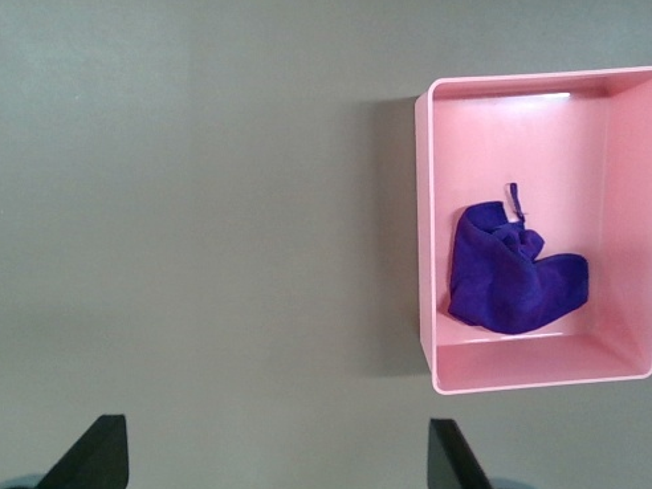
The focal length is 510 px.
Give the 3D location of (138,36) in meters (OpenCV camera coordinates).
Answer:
(-0.200, -0.222, 0.540)

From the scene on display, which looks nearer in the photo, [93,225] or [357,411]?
[93,225]

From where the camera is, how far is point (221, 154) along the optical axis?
1.876 feet

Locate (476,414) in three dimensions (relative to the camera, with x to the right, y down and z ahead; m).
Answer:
(0.193, 0.218, 0.660)

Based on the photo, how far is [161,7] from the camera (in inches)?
21.07

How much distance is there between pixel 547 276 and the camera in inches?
23.58

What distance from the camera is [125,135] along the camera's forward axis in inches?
22.12

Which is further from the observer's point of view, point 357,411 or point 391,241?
point 357,411

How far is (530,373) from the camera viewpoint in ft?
1.84

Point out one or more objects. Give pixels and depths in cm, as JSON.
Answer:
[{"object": "cloth", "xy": [506, 280], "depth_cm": 57.9}]

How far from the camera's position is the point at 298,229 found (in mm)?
596

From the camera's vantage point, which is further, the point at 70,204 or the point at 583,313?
the point at 583,313

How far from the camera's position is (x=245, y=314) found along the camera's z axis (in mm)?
615

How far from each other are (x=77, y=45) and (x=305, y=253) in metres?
0.34

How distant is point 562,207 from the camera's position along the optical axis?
603mm

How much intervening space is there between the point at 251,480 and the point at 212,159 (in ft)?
1.36

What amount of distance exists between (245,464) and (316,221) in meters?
0.33

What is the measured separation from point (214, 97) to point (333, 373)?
35.6cm
